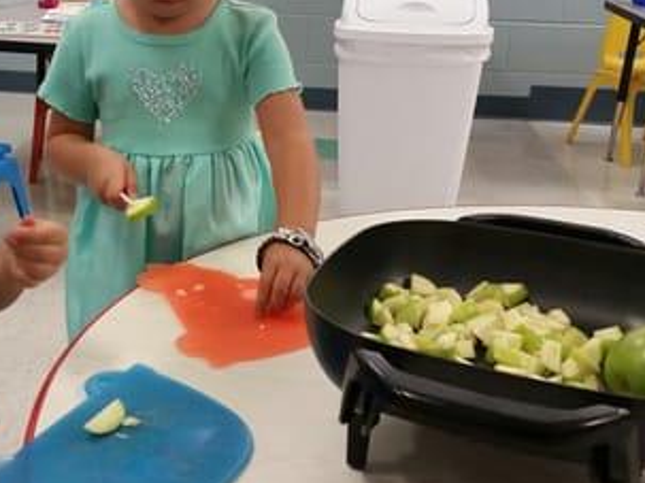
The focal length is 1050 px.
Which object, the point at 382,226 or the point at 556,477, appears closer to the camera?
the point at 556,477

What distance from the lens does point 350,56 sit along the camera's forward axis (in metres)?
2.60

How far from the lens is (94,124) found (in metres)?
1.25

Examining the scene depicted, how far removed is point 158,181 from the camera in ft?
3.91

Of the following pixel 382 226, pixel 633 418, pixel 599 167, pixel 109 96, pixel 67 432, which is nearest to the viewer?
pixel 633 418

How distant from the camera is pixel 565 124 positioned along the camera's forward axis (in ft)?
15.2

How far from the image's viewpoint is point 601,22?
452 cm

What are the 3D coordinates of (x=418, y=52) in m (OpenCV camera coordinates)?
(0.23, -0.45, 2.54)

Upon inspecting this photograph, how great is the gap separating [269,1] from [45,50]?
1.96 meters

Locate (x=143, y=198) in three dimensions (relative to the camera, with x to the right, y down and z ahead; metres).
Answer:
(-0.18, -0.04, 1.08)

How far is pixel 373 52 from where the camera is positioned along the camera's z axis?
256cm

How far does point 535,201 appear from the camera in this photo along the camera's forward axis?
11.5ft

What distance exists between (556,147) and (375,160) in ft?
5.84

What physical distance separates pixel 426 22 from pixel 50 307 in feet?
3.72

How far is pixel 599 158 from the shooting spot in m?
4.13

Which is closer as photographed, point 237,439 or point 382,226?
point 237,439

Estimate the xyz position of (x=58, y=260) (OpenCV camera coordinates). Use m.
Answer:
(-0.21, 0.02, 0.83)

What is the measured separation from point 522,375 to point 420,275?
265 mm

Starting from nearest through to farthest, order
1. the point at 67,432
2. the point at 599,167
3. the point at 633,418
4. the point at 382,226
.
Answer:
the point at 633,418 < the point at 67,432 < the point at 382,226 < the point at 599,167

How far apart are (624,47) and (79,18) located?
3352 mm

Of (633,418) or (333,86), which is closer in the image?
(633,418)

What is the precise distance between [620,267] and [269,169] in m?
0.53

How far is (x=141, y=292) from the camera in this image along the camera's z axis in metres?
0.93
